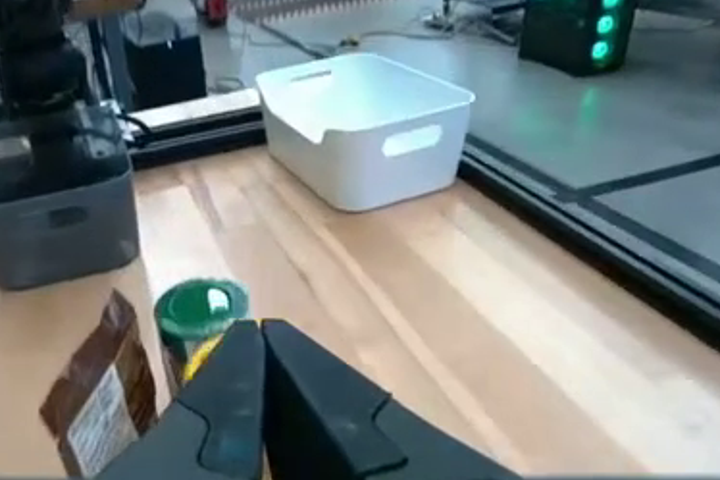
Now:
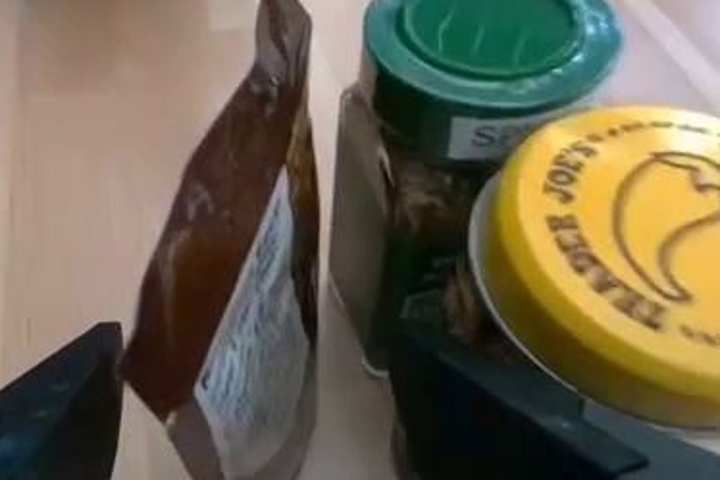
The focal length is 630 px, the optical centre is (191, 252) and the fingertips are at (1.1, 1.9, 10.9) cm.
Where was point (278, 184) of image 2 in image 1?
[110, 367]
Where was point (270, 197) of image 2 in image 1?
[105, 371]
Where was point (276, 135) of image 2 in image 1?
[108, 348]
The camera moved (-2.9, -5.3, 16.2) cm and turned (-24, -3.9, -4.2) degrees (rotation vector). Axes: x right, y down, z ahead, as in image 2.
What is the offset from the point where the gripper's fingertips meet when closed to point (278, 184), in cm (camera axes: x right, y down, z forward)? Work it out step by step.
Same point in image 1: (110, 367)
Lens distortion: small
Corrected for the turn = (110, 367) rotated by (24, 3.9, 4.2) degrees = (155, 94)
Parallax in x = 155 - 278 = -123 px
Pixels from centre = 155 - 191 = -36 px
Depth = (focal length · move right - pixels from centre · move ahead) / parallax = (630 · (-2.9) - (-36) · 16.2) / (-123) = (-1827 - (-583.2)) / (-123) = -1243.8 / (-123) = 10.1 cm
Right of the camera = (x - centre x) · depth / focal length = (278 - 191) · 10.1 / 630 = 1.4 cm
Down from the camera = (y - centre y) · depth / focal length = (184 - 252) · 10.1 / 630 = -1.1 cm
Offset = (right, down, depth) - fingertips = (1.4, -1.1, 10.1) - (1.1, 1.9, 10.9) = (0.3, -3.0, -0.8) cm
Would closing now pinch that exact spot? no
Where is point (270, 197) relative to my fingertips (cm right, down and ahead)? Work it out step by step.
Same point in image 1: (105, 371)
Lens distortion: small
Corrected for the turn = (105, 371) rotated by (24, 3.9, 4.2) degrees = (150, 98)
Parallax in x = 150 - 270 = -120 px
Pixels from centre = 150 - 191 = -41 px
Depth = (focal length · move right - pixels from centre · move ahead) / parallax = (630 · (-2.9) - (-41) · 16.2) / (-120) = (-1827 - (-664.2)) / (-120) = -1162.8 / (-120) = 9.7 cm
Right of the camera = (x - centre x) · depth / focal length = (270 - 191) · 9.7 / 630 = 1.2 cm
Down from the camera = (y - centre y) · depth / focal length = (197 - 252) · 9.7 / 630 = -0.8 cm
Offset = (right, down, depth) - fingertips = (1.2, -0.8, 9.7) - (1.1, 1.9, 10.9) = (0.1, -2.7, -1.2) cm
Would closing now pinch that exact spot? no
